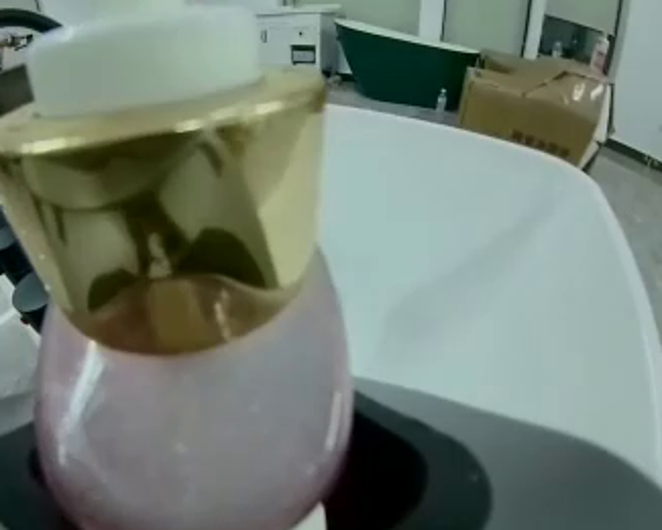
Question: which one closer to camera, the point at x=390, y=7 or the point at x=17, y=82?
Answer: point at x=17, y=82

Question: Can you tell how far the point at x=428, y=47 is from the camera, in m? Digits only.
Answer: 2.22

Question: Can you tell me whether the point at x=447, y=76 or the point at x=351, y=7 is closer to the camera?
Answer: point at x=447, y=76

Question: What is the distance between the camera and the point at x=306, y=37, in m? Digits only.
Answer: 2.68

